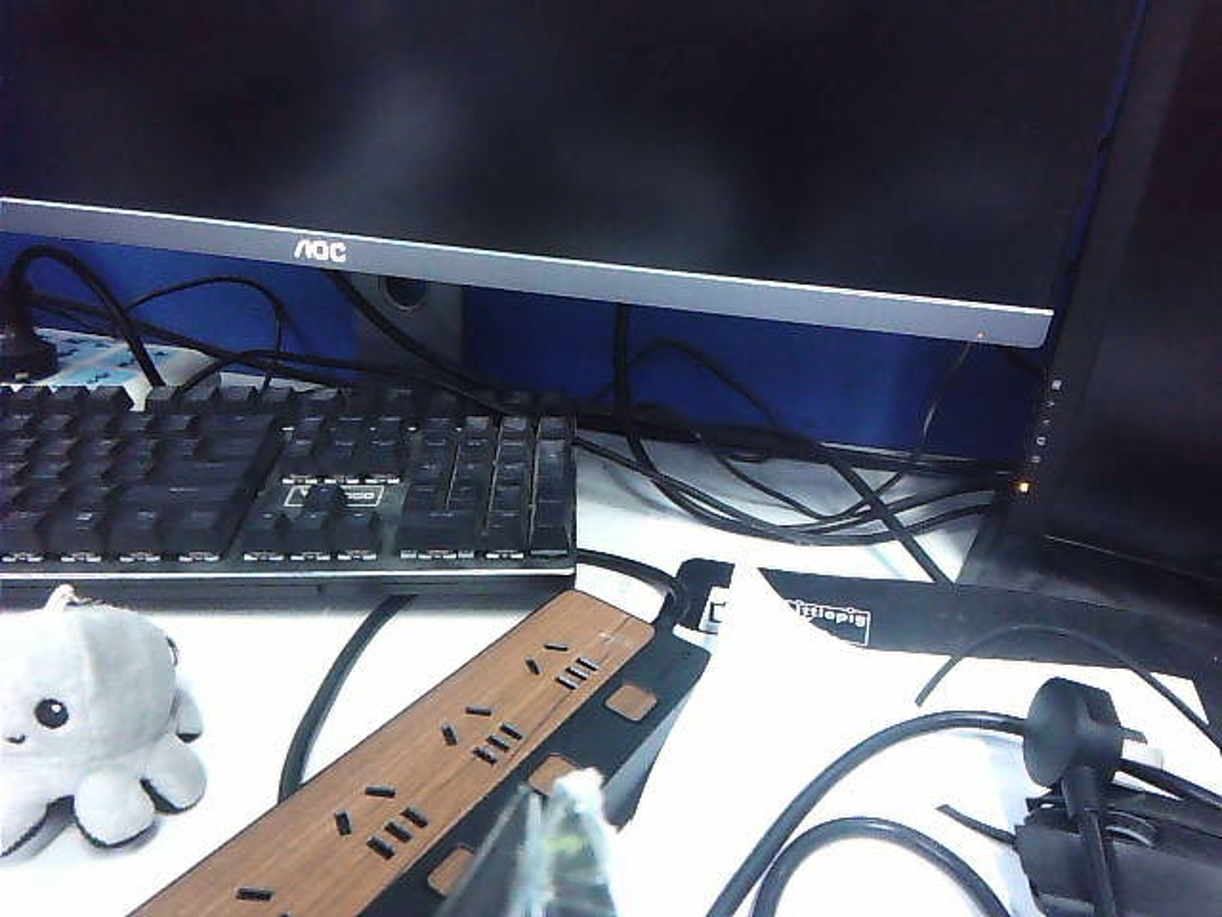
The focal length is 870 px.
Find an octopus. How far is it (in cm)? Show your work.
Pixel: (86, 717)
Edge pixels: (103, 606), (103, 847)
Apparent span = 847 − 606 = 241 px
Physical span ≈ 7.2 cm
Depth = focal length × physical span ÷ apparent span = 870 × 7.2 ÷ 241 = 26.0 cm
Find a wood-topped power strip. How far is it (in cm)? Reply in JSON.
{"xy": [422, 767], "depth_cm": 26.4}
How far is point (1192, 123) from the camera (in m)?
0.319
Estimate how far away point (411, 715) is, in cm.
28.2
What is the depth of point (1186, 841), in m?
0.257
